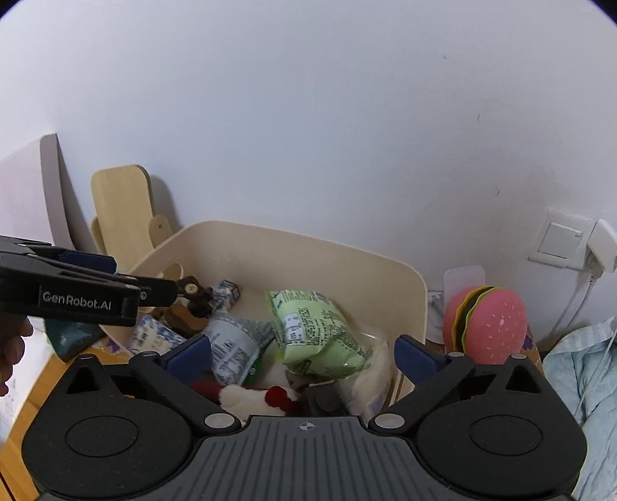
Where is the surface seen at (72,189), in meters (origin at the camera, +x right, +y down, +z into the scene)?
(-0.456, -0.158, 0.402)

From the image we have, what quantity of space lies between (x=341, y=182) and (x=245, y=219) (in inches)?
5.66

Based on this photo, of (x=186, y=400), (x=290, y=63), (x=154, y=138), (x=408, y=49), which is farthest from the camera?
(x=154, y=138)

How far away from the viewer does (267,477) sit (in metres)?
0.041

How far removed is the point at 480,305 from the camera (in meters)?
0.246

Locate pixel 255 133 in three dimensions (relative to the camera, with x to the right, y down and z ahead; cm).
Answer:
(-6.2, -16.2, 30.8)

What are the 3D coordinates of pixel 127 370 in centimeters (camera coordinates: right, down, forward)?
(-5.9, 3.3, 7.7)

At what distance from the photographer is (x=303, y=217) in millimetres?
370

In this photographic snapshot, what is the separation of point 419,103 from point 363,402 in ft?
0.960

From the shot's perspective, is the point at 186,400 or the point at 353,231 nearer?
the point at 186,400

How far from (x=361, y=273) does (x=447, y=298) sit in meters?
0.105

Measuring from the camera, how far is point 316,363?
251 millimetres

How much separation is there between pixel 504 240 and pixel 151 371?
1.339ft

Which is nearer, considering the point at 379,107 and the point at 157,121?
the point at 379,107

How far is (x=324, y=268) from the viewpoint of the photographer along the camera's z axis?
1.072ft

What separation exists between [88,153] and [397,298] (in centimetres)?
52.0

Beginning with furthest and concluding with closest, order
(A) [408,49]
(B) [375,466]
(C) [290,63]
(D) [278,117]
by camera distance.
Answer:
(D) [278,117], (C) [290,63], (A) [408,49], (B) [375,466]

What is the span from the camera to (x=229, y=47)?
241mm

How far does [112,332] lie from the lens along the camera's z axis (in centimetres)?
22.4

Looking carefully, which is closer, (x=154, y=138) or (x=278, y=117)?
(x=278, y=117)

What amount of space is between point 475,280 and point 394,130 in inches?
7.82

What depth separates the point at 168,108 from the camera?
29.8 centimetres

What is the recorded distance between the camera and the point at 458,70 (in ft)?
0.701
